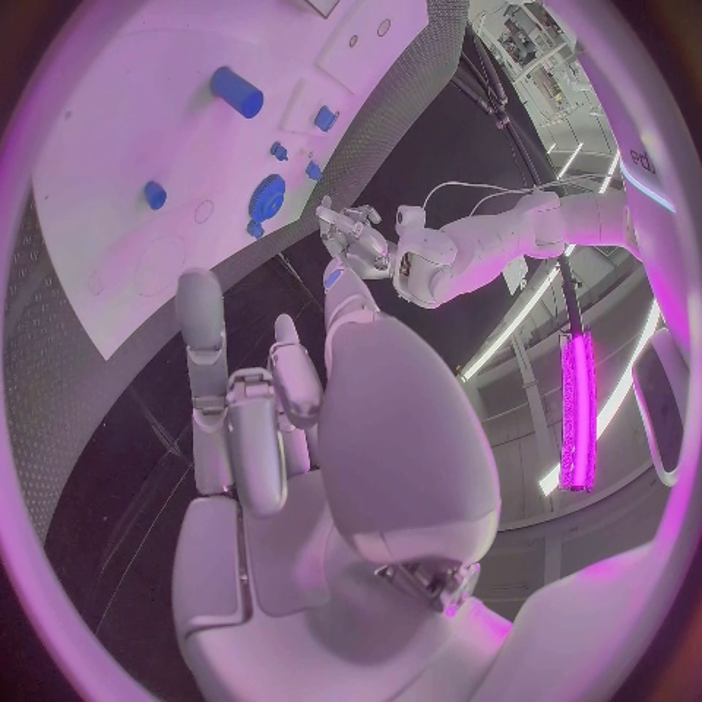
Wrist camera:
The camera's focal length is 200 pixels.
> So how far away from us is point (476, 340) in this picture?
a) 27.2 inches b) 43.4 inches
b)
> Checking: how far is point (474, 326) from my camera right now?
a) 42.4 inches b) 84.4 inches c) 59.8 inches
a)
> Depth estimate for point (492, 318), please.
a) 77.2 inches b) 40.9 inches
b)
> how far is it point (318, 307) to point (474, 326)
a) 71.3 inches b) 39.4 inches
b)
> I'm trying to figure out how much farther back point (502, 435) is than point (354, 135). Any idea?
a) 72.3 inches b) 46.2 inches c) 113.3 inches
a)
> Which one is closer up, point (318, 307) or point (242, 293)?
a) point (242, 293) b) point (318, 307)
a)
